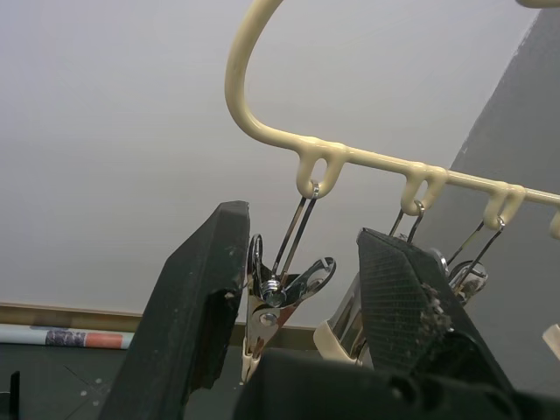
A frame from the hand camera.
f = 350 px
Range to the point at 211,295, in inches? Number only.
Answer:
2.5
Which is closer: the point at 228,246, the point at 465,407?
Answer:
point at 465,407
Tell me the distance between the point at 441,296 and the point at 66,328. I need it in inches. Number only.
Answer:
41.1
How far into the scene is the point at 66,328, counting from the camera, in inches? Number only.
Answer:
34.9
